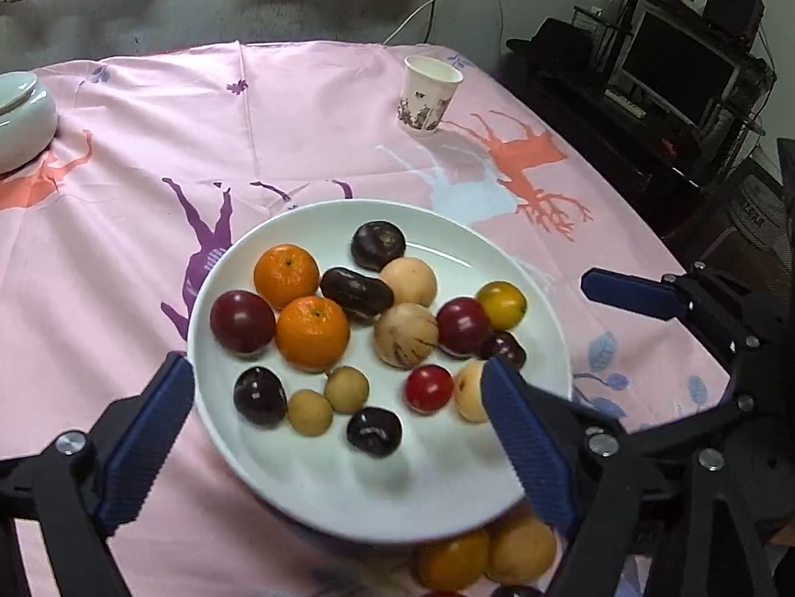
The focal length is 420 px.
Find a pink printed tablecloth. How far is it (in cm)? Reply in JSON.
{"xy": [131, 235], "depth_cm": 32.7}
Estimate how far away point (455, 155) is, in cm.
46.7
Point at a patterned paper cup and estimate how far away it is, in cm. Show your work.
Position in the image: (429, 94)
Endpoints: (401, 88), (450, 100)
Span in pixels = sqrt((450 - 401)**2 + (100 - 88)**2) = 50 px
Physical span ~ 5.8 cm
Distance from the camera = focal length * physical span / span in pixels = 420 * 5.8 / 50 = 48.7 cm
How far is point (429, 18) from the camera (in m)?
1.12
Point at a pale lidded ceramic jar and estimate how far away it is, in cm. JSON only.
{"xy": [7, 123], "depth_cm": 33.2}
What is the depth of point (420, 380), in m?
0.24
